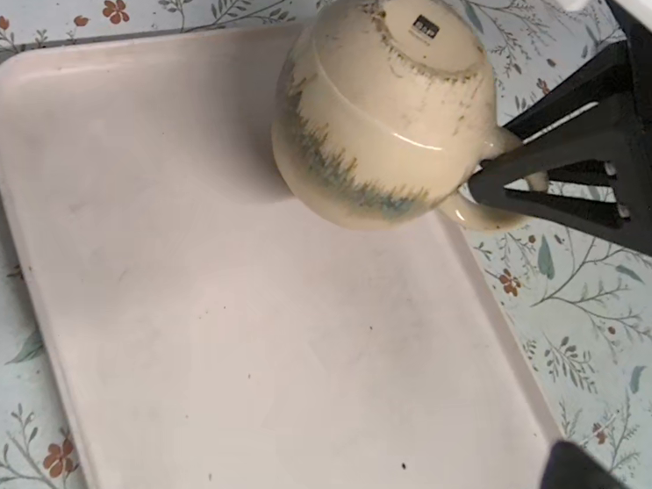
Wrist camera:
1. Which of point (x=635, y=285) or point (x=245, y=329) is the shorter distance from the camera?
point (x=245, y=329)
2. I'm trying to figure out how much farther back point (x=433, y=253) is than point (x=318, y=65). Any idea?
~15.3 cm
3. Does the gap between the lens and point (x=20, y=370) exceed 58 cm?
nope
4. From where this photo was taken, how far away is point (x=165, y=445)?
~27.1 cm
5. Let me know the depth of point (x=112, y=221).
~28.3 cm
